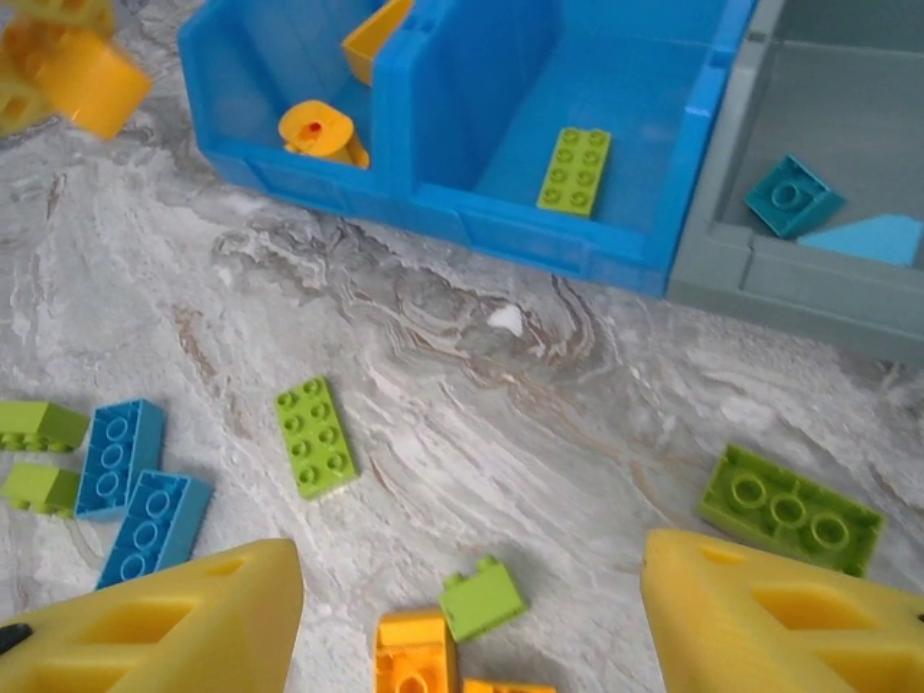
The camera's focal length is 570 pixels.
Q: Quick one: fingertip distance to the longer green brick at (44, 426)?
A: About 0.332 meters straight-line.
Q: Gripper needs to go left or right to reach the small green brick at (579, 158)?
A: Right, that's it.
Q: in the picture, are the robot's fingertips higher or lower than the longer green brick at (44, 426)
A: The robot's fingertips are lower in the picture.
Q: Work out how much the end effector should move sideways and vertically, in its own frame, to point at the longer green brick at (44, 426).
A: Shift 0.242 meters left and 0.106 meters down.
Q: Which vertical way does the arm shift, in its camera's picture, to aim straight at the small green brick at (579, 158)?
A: Up, in the image.
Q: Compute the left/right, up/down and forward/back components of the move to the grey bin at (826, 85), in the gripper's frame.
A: You'd move 0.229 meters right, 0.071 meters up and 0.319 meters forward.
